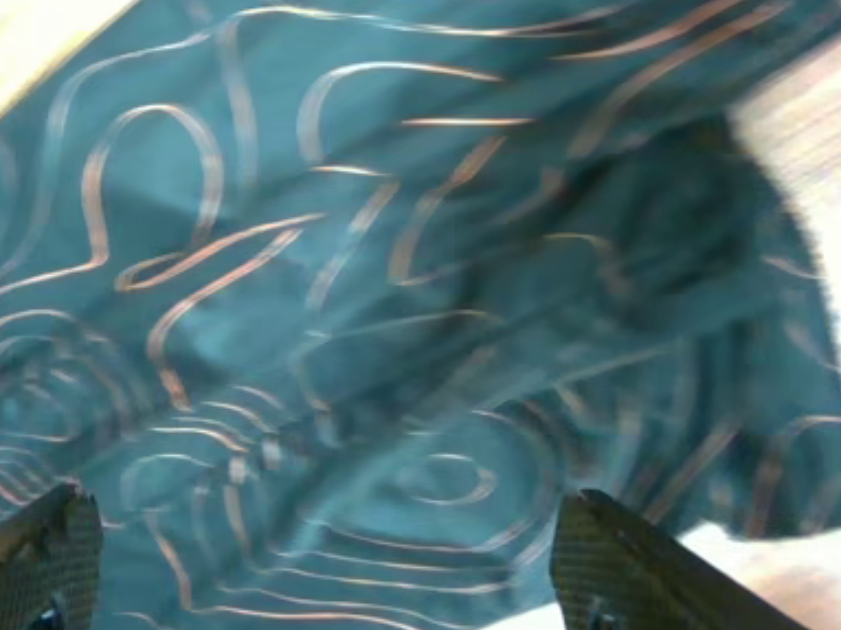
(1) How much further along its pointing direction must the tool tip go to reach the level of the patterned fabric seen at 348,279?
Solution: 4.9 in or so.
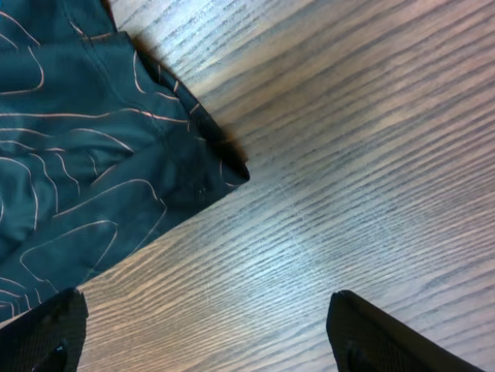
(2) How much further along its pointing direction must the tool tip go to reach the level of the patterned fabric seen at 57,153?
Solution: 3.8 in or so.
